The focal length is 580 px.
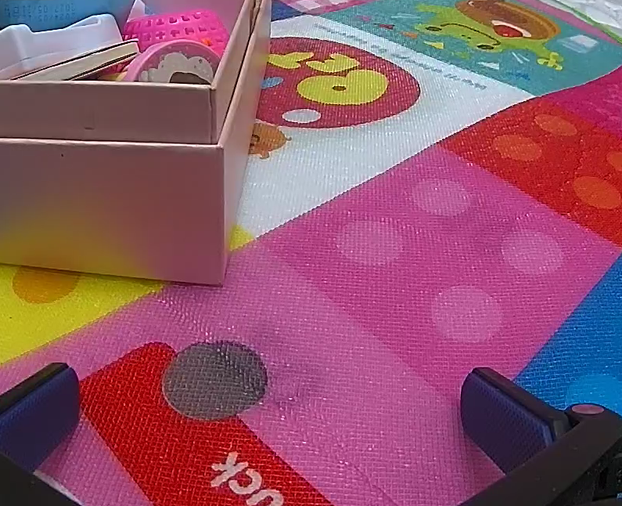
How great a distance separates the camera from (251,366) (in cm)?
15.7

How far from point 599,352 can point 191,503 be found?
0.125 m

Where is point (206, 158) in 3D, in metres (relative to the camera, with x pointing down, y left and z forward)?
(-0.025, 0.027, 0.151)

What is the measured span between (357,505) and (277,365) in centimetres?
4.8

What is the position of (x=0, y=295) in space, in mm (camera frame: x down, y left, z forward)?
(15, 99, 168)

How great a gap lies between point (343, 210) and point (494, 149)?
0.290ft

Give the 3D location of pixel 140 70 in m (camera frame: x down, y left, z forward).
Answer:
(-0.062, 0.057, 0.184)

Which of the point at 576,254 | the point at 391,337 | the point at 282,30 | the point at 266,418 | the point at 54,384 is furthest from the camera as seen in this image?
the point at 282,30

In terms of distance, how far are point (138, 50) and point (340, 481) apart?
16.8cm

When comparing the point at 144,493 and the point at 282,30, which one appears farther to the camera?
the point at 282,30

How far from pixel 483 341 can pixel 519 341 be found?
1.2 cm

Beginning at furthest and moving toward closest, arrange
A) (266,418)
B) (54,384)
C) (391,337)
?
(391,337) → (266,418) → (54,384)

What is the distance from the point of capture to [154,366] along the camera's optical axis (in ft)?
0.505

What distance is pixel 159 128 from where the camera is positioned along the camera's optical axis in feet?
0.485

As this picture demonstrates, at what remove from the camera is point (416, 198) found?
22.1cm

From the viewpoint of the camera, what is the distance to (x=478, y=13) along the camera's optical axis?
43.9cm

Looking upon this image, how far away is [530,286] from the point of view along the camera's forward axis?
0.185 meters

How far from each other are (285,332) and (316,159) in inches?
3.76

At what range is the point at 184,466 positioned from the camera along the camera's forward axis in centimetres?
12.9

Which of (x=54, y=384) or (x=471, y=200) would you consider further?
(x=471, y=200)

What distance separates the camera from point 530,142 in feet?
0.862

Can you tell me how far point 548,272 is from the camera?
0.191 metres
